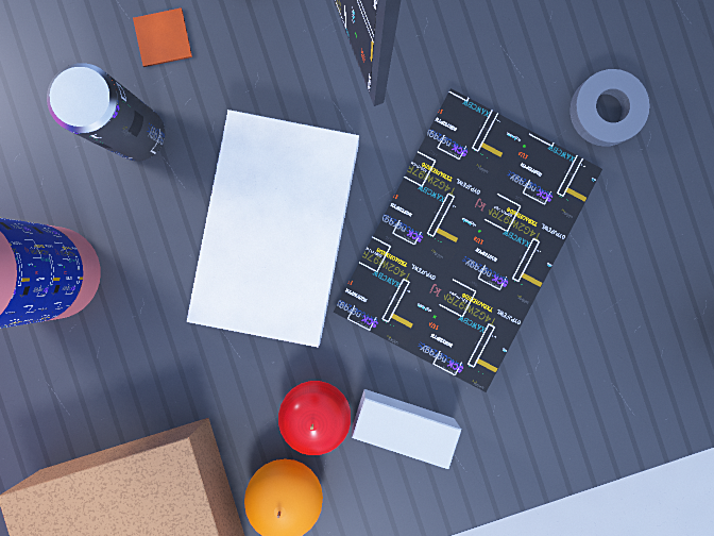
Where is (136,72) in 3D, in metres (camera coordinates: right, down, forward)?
(-0.210, -0.186, 0.632)

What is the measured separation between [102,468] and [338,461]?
0.21 metres

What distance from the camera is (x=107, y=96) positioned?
497mm

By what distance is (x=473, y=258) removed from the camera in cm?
62.2

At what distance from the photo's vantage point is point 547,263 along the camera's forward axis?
24.49 inches

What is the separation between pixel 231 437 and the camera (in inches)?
24.79

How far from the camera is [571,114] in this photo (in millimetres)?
630

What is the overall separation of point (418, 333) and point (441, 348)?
0.03m

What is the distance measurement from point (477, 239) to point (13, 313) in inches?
15.60

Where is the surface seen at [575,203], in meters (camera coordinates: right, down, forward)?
(0.207, -0.061, 0.622)

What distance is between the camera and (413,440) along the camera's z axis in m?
0.58

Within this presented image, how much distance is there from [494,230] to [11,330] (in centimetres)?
46.9

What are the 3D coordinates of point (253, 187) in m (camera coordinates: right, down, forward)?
(-0.093, -0.072, 0.595)

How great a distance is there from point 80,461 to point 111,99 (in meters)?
0.33

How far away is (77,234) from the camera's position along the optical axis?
24.49 inches

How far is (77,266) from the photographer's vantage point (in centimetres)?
57.8

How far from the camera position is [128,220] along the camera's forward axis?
631 mm

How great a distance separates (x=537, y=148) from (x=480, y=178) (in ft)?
0.20
